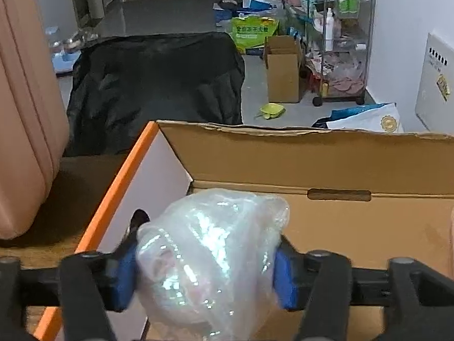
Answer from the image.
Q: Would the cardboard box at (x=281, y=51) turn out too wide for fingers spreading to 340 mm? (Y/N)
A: N
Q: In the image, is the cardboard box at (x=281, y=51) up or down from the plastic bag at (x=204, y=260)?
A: Up
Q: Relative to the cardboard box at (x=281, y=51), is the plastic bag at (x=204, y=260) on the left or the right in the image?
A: Left
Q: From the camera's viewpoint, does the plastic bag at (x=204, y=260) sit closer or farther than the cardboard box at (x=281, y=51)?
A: Closer
